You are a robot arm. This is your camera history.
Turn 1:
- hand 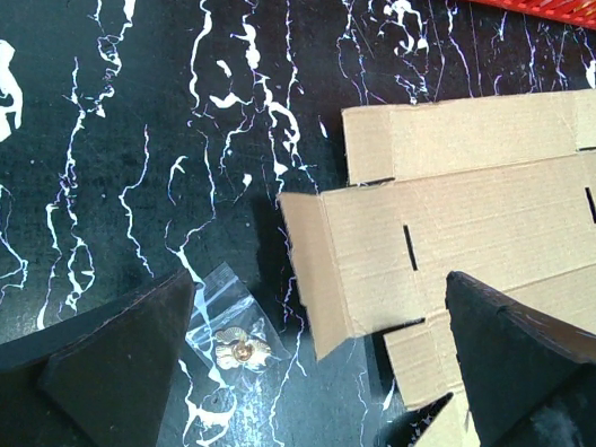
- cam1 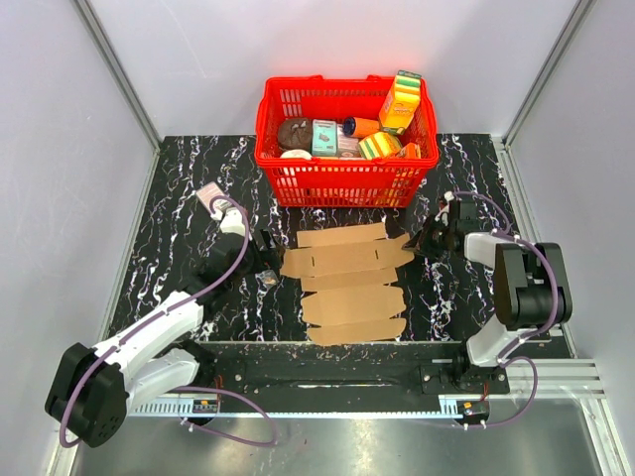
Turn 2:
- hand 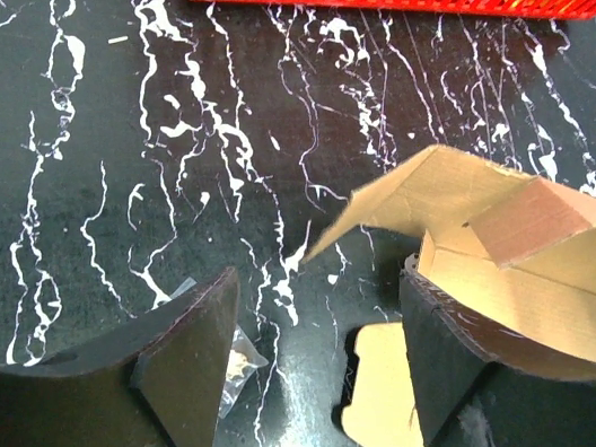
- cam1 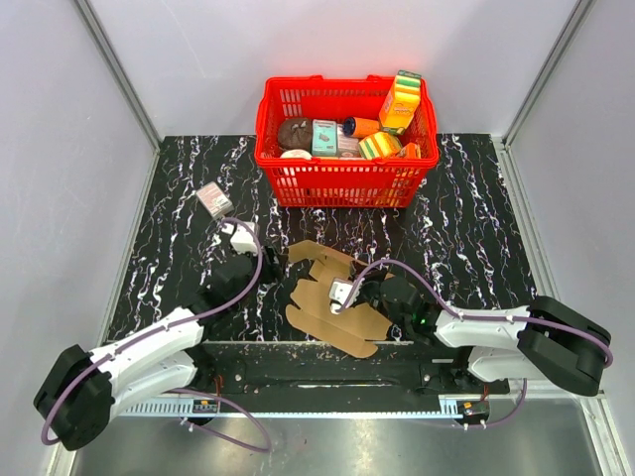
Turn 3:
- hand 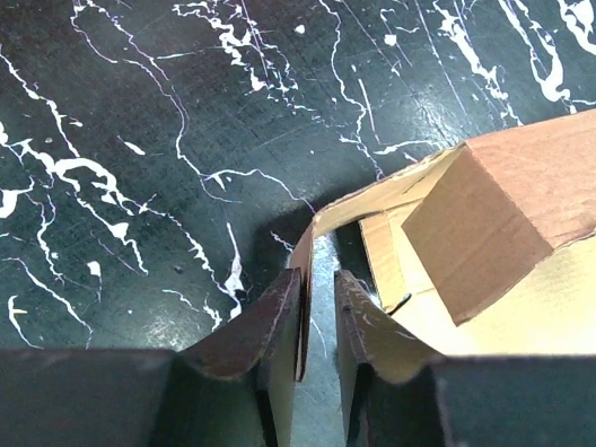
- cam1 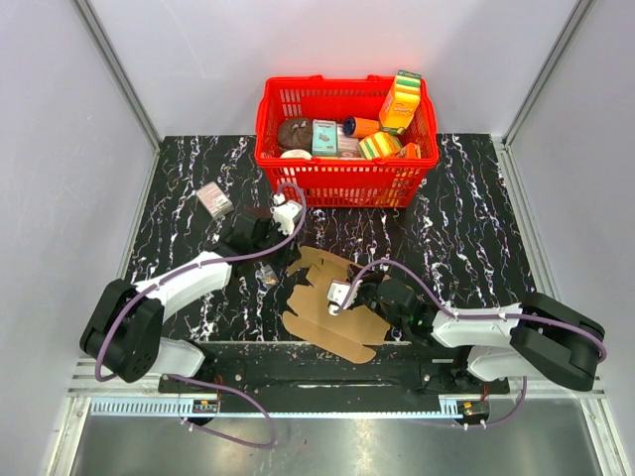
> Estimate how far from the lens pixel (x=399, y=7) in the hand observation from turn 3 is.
23.3 cm or so.
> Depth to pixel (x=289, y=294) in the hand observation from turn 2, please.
Maybe 25.8 cm.
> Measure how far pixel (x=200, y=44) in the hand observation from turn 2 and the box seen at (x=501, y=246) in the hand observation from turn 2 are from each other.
roughly 23.0 cm
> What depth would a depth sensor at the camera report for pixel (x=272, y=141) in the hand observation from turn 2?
About 28.9 cm.
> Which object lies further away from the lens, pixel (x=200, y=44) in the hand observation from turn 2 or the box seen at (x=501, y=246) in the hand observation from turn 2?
pixel (x=200, y=44) in the hand observation from turn 2
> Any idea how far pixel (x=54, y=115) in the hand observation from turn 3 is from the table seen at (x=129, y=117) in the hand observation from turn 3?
roughly 3.3 cm
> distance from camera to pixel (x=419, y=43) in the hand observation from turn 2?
I'd say 34.9 cm.
